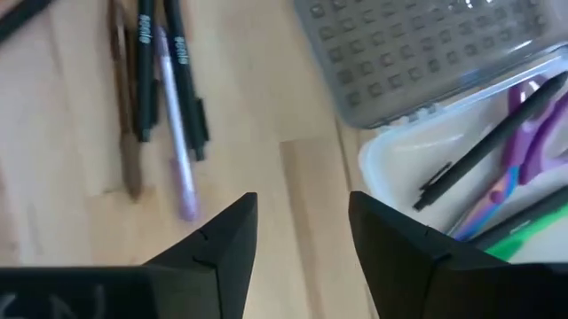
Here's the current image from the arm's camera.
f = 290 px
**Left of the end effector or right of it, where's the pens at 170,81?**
My answer: left.

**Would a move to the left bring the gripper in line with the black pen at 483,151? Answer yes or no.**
No

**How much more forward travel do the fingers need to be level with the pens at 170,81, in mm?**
About 104 millimeters.

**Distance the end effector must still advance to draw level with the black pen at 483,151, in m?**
0.101 meters forward.

